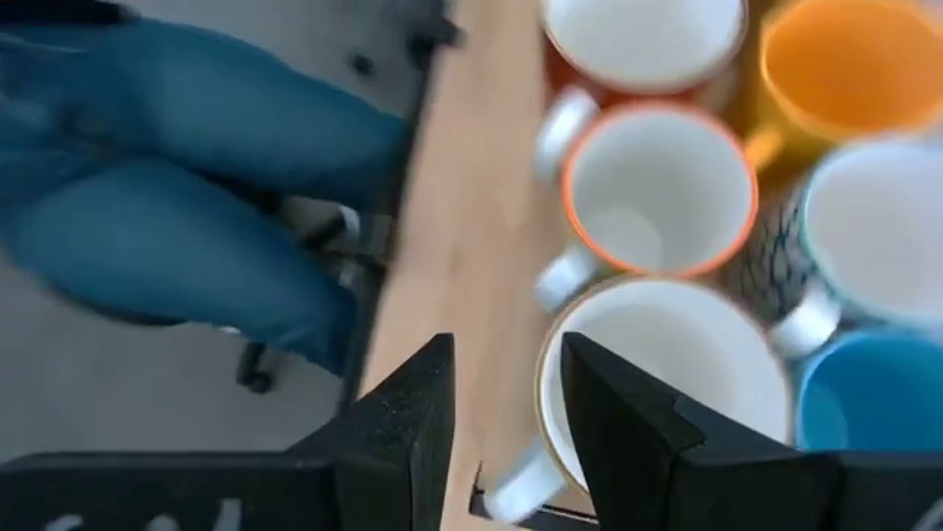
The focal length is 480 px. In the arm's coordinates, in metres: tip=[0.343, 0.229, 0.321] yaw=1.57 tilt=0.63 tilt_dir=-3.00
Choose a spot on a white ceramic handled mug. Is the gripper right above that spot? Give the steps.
White ceramic handled mug: at (691, 347)
Where the gripper would land: (517, 383)
Error right in the picture ≈ 0.070 m
Error up in the picture ≈ 0.009 m
Picture right, in the arm's axes = (cos(yaw), sin(yaw)) = (cos(1.57), sin(1.57)) = (0.001, 1.000)
Picture up, in the arm's axes = (-sin(yaw), cos(yaw)) = (-1.000, 0.001)
Move = error right * picture right + error up * picture up = 0.070 * (0.001, 1.000) + 0.009 * (-1.000, 0.001) = (-0.009, 0.070) m
Goal = tip + move = (0.343, 0.229) + (-0.009, 0.070) = (0.334, 0.299) m
Distance to move = sqrt((-0.009)^2 + 0.070^2) = 0.071 m
Lined up (within 0.02 m)? 0.071 >= 0.02, so no
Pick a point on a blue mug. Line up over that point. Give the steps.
Blue mug: at (883, 406)
Where the gripper would land: (517, 383)
Error right in the picture ≈ 0.173 m
Error up in the picture ≈ -0.015 m
Picture right, in the arm's axes = (cos(yaw), sin(yaw)) = (cos(1.57), sin(1.57)) = (0.001, 1.000)
Picture up, in the arm's axes = (-sin(yaw), cos(yaw)) = (-1.000, 0.001)
Move = error right * picture right + error up * picture up = 0.173 * (0.001, 1.000) + (-0.015) * (-1.000, 0.001) = (0.015, 0.173) m
Goal = tip + move = (0.343, 0.229) + (0.015, 0.173) = (0.358, 0.402) m
Distance to move = sqrt(0.015^2 + 0.173^2) = 0.174 m
Already lined up (within 0.02 m)? 0.174 >= 0.02, so no
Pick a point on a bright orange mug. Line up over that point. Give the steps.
Bright orange mug: at (847, 67)
Where the gripper would land: (517, 383)
Error right in the picture ≈ 0.182 m
Error up in the picture ≈ 0.160 m
Picture right, in the arm's axes = (cos(yaw), sin(yaw)) = (cos(1.57), sin(1.57)) = (0.001, 1.000)
Picture up, in the arm's axes = (-sin(yaw), cos(yaw)) = (-1.000, 0.001)
Move = error right * picture right + error up * picture up = 0.182 * (0.001, 1.000) + 0.160 * (-1.000, 0.001) = (-0.160, 0.182) m
Goal = tip + move = (0.343, 0.229) + (-0.160, 0.182) = (0.183, 0.411) m
Distance to move = sqrt((-0.160)^2 + 0.182^2) = 0.242 m
Already lined up (within 0.02 m)? 0.242 >= 0.02, so no
